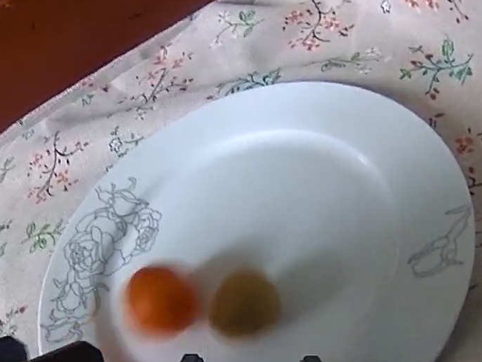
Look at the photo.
Operator: To get the orange at [161, 304] more centred, should the arm rotate the camera a bit right?
Robot: No.
Operator: One person says the dull brown fruit at [243, 307] is left of the orange at [161, 304] in the camera view; another says right. Which word did the mistaken person use: right or left?
Robot: Left.
